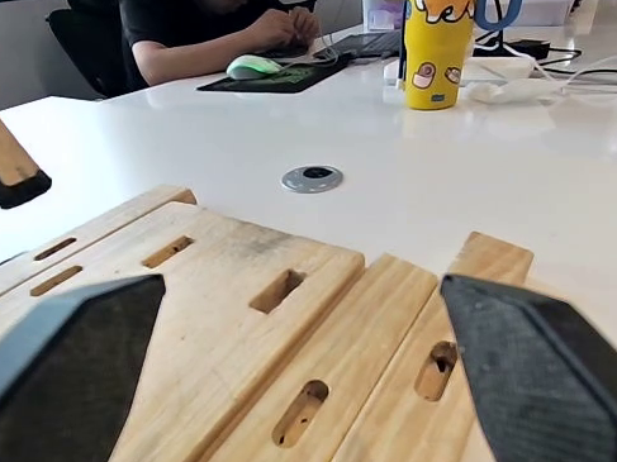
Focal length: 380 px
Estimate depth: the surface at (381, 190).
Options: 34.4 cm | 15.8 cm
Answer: 34.4 cm
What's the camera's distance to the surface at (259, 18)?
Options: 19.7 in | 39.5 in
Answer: 39.5 in
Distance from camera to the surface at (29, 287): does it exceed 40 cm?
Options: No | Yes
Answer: No
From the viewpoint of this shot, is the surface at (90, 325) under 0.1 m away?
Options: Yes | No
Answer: Yes
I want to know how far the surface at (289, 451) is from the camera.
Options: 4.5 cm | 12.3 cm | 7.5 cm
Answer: 12.3 cm
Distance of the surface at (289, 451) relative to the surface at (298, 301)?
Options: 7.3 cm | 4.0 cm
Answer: 7.3 cm
